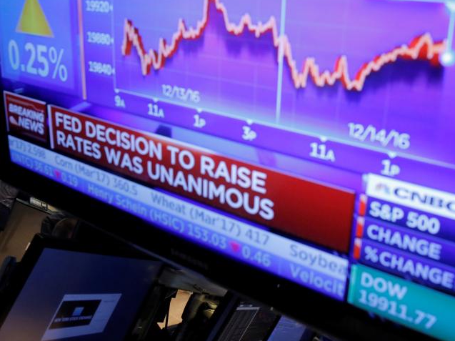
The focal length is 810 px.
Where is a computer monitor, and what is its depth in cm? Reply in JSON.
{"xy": [75, 294], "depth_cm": 227.2}
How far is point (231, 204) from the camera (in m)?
1.99
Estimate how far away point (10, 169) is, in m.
2.56
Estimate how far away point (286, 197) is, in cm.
189.3
